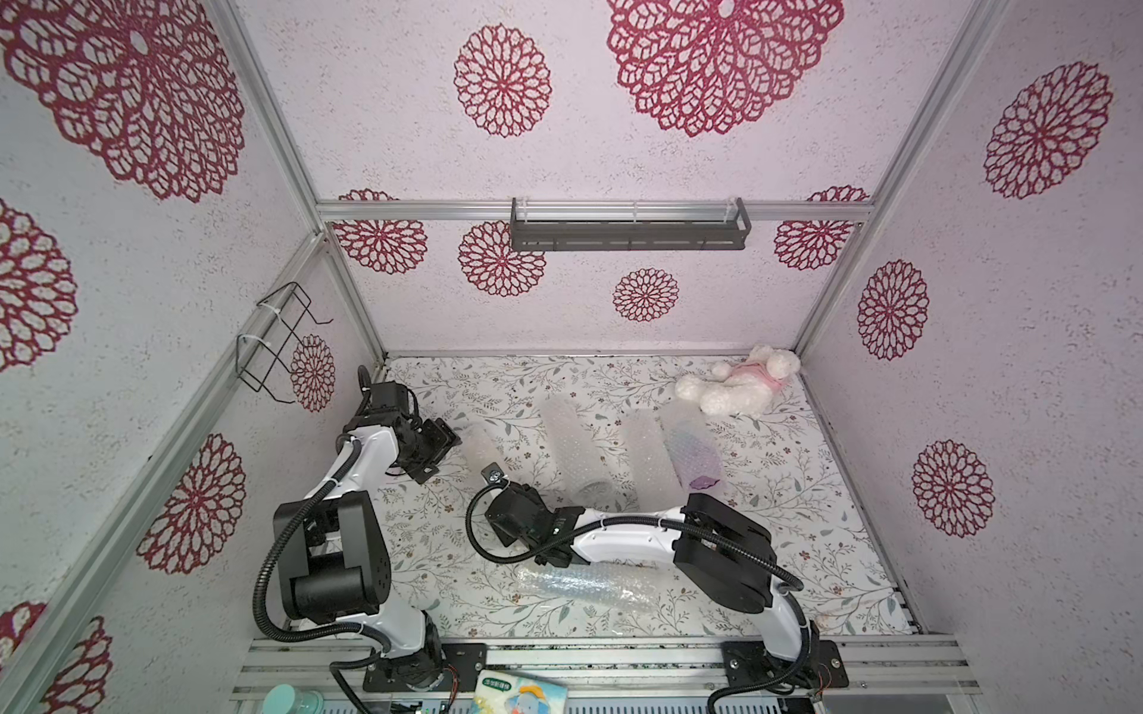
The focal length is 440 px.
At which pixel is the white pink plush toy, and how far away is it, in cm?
(739, 390), 101.0 cm
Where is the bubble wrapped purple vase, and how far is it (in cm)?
(694, 451), 93.0 cm
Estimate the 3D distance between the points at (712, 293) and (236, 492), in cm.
109.9
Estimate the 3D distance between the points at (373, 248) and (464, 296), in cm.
23.1
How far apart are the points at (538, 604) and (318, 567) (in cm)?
46.1
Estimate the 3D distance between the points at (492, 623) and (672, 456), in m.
0.49
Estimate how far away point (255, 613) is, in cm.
40.2
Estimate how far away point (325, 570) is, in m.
0.47
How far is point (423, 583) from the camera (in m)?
0.85
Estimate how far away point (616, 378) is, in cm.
118.6
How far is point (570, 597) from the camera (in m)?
0.79
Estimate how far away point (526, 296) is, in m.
1.14
